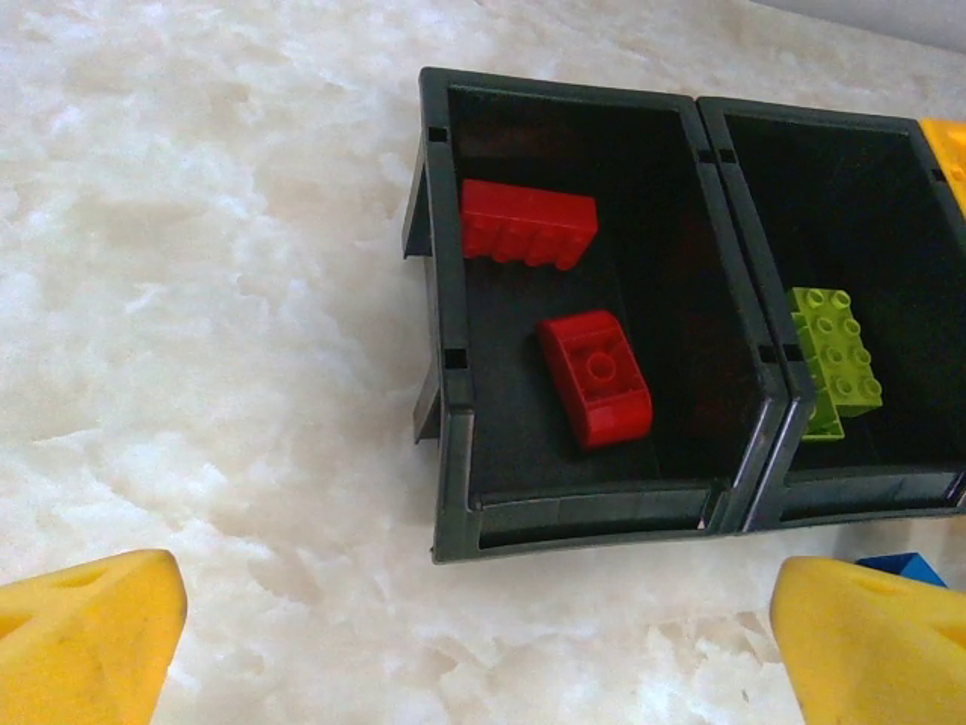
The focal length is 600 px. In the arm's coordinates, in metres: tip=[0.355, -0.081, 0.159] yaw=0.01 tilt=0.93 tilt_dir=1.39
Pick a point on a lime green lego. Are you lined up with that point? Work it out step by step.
Lime green lego: at (832, 352)
Spot straight below the gripper: (381, 622)
Error right in the picture: about 0.207 m
Error up in the picture: about 0.123 m
Picture right, in the arm's axes = (cos(yaw), sin(yaw)) = (cos(0.01), sin(0.01)) = (1.000, 0.010)
Picture up, in the arm's axes = (-sin(yaw), cos(yaw)) = (-0.010, 1.000)
Move = error right * picture right + error up * picture up = 0.207 * (1.000, 0.010) + 0.123 * (-0.010, 1.000) = (0.206, 0.125) m
New position = tip + move = (0.355, -0.081) + (0.206, 0.125) = (0.561, 0.044) m
Length of the move = sqrt(0.206^2 + 0.125^2) = 0.241 m
Lined up (within 0.02 m)? 0.241 >= 0.02, so no
